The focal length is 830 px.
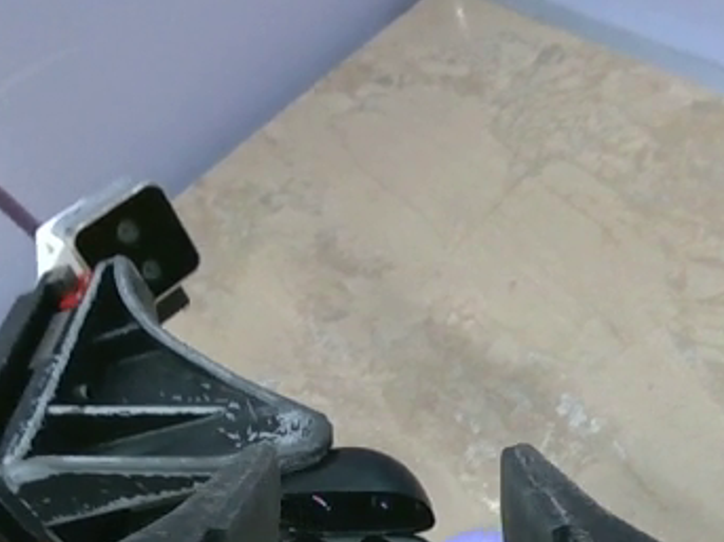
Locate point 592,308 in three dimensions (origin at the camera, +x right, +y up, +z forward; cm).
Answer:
(12.9, -2.2, 46.1)

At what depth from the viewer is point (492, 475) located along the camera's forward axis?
418 millimetres

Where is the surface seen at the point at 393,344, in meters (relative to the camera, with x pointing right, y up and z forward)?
(0.019, -0.045, 0.494)

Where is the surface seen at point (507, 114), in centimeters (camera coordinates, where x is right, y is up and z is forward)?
(10.2, 10.7, 58.9)

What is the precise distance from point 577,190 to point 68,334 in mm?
357

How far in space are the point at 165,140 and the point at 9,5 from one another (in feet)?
0.49

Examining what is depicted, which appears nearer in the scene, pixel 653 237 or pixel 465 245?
pixel 653 237

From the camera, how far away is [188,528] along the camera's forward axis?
3.92 inches

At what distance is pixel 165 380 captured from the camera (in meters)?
0.24

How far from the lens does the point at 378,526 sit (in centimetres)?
19.4

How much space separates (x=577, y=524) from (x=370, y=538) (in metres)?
0.10

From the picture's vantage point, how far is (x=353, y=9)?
734 mm

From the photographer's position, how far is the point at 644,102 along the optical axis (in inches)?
21.61

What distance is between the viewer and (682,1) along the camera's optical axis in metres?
0.56

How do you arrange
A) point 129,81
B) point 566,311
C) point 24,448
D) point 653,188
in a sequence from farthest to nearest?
point 129,81 > point 653,188 > point 566,311 > point 24,448

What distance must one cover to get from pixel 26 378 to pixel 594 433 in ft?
0.92

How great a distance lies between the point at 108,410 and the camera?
0.22 metres

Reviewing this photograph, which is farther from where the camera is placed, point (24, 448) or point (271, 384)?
point (271, 384)

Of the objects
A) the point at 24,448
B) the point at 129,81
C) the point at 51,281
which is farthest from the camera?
the point at 129,81

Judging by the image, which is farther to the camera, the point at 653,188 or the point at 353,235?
the point at 353,235

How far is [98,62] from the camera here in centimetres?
62.7

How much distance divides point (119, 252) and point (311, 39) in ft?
1.47

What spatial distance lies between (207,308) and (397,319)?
14.3cm
